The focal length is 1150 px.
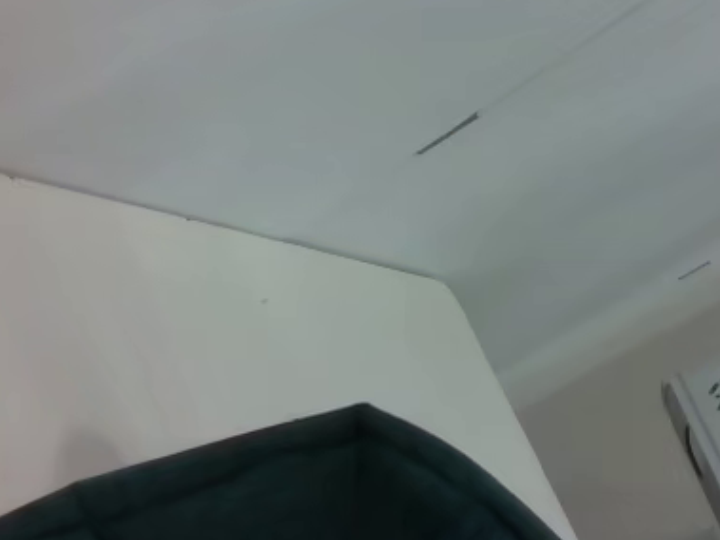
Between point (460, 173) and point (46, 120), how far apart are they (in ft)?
1.01

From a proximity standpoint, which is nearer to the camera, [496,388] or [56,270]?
[56,270]

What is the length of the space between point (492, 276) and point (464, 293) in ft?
0.10

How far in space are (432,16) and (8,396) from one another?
24.9cm

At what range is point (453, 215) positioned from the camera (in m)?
0.80

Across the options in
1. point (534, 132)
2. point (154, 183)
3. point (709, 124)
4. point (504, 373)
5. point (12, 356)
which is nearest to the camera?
point (12, 356)

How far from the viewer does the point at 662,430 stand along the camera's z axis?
4.750ft

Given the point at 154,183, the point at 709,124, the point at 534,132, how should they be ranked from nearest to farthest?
1. the point at 154,183
2. the point at 534,132
3. the point at 709,124

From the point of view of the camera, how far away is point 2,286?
0.48 metres

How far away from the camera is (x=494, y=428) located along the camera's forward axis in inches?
33.80

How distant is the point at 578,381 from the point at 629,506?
17.0 cm

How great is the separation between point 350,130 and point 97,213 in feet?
0.45

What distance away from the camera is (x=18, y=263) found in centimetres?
49.3

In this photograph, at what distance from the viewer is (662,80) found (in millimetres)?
714

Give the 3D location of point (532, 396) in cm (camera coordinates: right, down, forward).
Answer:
(22.2, 16.3, 147.6)

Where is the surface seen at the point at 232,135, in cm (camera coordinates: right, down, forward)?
(-6.2, -6.5, 56.7)

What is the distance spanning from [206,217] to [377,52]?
0.15m

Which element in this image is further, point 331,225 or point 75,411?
point 331,225

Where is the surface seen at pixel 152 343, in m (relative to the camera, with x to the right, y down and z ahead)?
(-0.096, 0.034, 0.544)

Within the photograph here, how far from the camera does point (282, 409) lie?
610mm

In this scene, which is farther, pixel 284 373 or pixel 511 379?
pixel 511 379

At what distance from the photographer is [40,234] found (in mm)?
518

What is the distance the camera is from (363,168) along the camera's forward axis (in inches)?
26.16
